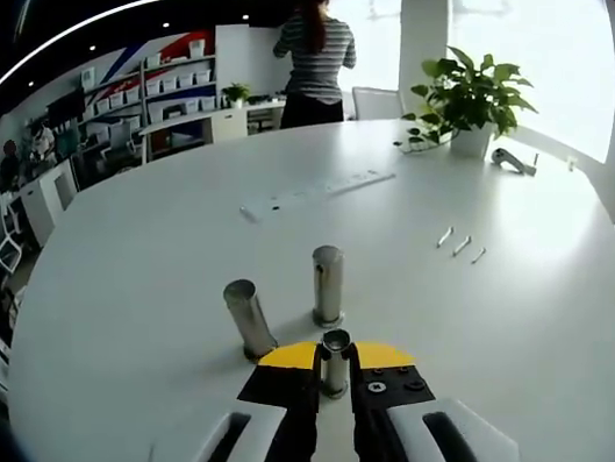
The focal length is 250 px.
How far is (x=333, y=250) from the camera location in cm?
15.7

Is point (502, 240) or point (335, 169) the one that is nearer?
point (502, 240)

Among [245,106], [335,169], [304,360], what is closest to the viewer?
[304,360]

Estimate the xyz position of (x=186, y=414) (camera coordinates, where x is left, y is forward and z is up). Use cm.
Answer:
(8.6, 11.6, -12.2)

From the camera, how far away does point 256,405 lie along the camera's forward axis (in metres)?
0.060

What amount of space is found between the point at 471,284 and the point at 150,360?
30.4 centimetres

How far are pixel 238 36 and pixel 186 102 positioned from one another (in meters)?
1.775

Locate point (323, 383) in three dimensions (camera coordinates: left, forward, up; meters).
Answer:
(-0.008, 0.134, -0.097)

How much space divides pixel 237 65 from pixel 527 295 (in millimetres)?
5521

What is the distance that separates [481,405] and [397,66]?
129.60 inches

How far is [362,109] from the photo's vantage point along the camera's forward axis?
55.15 inches

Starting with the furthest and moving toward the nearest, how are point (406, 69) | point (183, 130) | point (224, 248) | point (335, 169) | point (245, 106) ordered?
point (183, 130) → point (245, 106) → point (406, 69) → point (335, 169) → point (224, 248)

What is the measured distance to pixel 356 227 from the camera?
30.0 centimetres

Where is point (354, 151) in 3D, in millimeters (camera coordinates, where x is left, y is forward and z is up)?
(-118, 605, 206)

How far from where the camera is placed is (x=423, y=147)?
677 mm

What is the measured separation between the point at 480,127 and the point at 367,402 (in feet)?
2.409

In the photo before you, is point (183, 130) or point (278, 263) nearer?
point (278, 263)

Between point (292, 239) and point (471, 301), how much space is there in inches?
8.06

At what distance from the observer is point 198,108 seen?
161.07 inches

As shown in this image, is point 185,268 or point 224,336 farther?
point 185,268

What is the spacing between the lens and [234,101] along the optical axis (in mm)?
2713

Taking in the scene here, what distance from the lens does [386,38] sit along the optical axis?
2319 mm

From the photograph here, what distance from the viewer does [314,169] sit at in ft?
1.595
